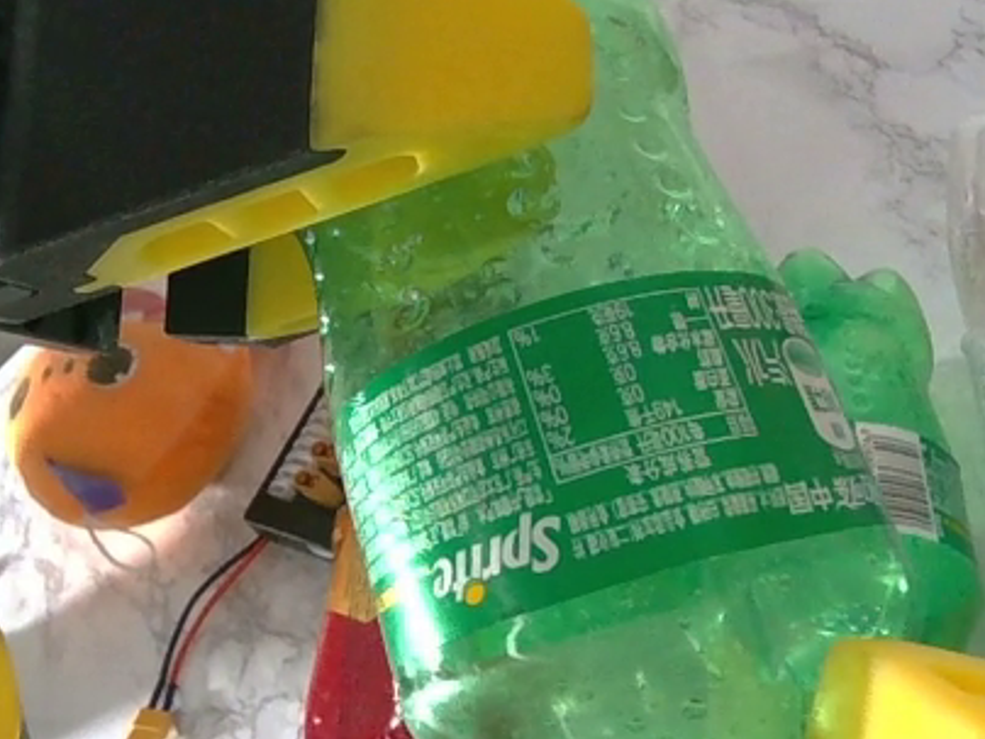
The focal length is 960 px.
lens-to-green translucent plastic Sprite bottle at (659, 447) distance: 9.6 centimetres
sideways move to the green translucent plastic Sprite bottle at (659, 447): 2.4 centimetres to the right
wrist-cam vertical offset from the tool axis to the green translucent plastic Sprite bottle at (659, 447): 1.9 centimetres up
